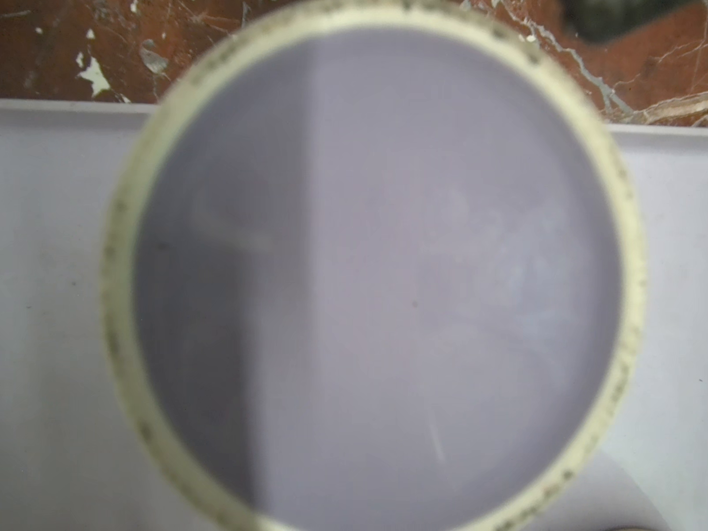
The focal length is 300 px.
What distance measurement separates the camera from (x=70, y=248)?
127mm

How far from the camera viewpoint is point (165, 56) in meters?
0.123

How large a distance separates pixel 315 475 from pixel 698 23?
0.219m

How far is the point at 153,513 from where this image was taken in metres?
0.136

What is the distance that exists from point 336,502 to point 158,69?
151mm

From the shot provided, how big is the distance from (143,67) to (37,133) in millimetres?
44

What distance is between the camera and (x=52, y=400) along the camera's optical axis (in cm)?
13.2

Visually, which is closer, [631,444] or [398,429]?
[398,429]

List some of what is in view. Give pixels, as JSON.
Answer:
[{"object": "lavender mug", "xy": [379, 284]}]

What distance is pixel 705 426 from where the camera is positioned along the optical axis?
0.434 feet

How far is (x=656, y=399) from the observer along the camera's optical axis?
13.1 cm

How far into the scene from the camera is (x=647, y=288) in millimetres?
126

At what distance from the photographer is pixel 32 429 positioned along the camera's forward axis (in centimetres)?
13.3

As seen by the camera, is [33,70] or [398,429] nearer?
[398,429]

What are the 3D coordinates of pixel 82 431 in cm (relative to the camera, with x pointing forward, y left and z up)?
(13.3, 11.1, -6.3)

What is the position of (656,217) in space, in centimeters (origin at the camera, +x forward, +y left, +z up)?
(12.4, -13.8, 2.1)
